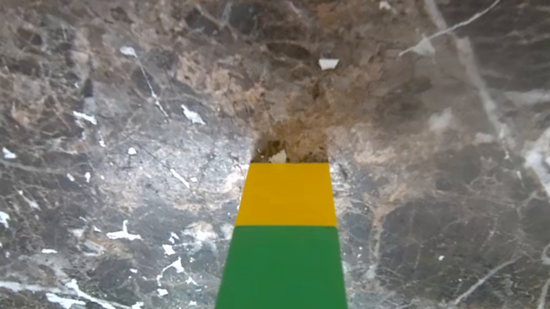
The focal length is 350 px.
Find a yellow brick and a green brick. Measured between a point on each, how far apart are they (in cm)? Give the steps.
Yellow brick: pixel (287, 191), depth ≈ 12.2 cm
Green brick: pixel (280, 302), depth ≈ 8.5 cm
Difference in the image plane ≈ 2.5 cm
Depth difference = 12.2 - 8.5 = 3.7 cm
Straight-line distance = sqrt(difference in the image plane^2 + depth difference^2) = sqrt(2.5^2 + 3.7^2) = 4.5 cm
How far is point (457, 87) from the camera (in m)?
0.123
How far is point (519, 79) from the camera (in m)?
0.121
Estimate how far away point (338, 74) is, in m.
0.122
